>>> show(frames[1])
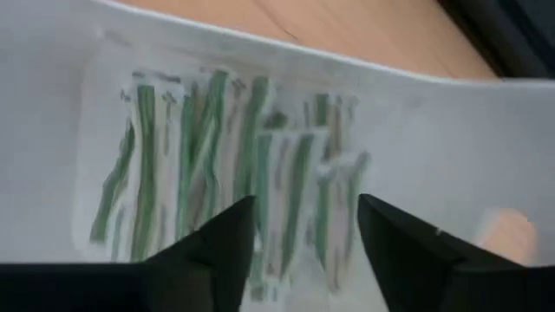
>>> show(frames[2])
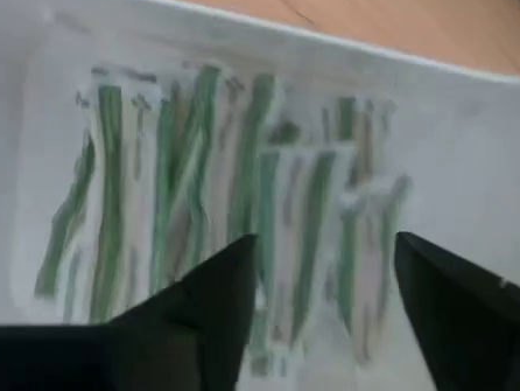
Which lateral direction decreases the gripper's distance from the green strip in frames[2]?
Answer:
left
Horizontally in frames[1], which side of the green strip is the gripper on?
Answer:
right
